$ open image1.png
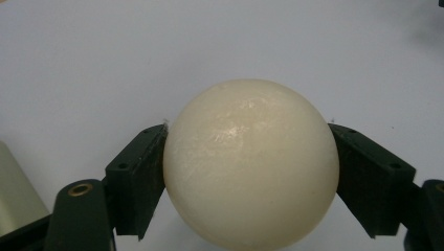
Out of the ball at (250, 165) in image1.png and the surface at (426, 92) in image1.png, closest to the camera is the ball at (250, 165) in image1.png.
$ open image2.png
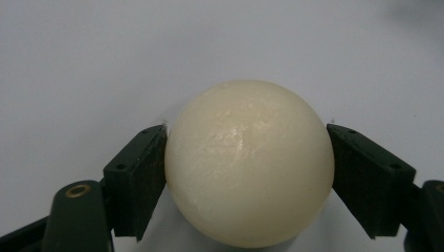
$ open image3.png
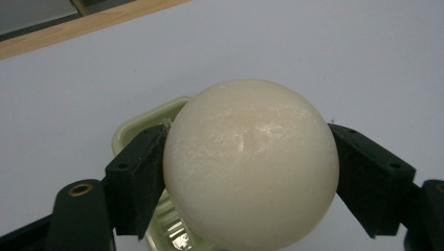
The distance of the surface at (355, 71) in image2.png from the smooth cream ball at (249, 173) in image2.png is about 4.4 inches.
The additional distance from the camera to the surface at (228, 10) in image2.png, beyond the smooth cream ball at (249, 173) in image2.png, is 3.4 inches.
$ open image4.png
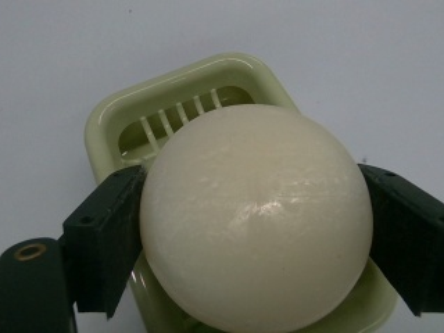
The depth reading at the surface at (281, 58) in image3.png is 10.3 inches.
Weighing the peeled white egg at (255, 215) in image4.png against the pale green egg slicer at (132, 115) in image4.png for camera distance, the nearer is the peeled white egg.
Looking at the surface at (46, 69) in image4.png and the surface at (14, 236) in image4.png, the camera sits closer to the surface at (14, 236) in image4.png.
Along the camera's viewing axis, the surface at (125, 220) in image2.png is 2.7 inches out.
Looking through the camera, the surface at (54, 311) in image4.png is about 1.9 inches away.
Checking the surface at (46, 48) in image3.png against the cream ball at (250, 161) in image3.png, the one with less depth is the cream ball at (250, 161) in image3.png.
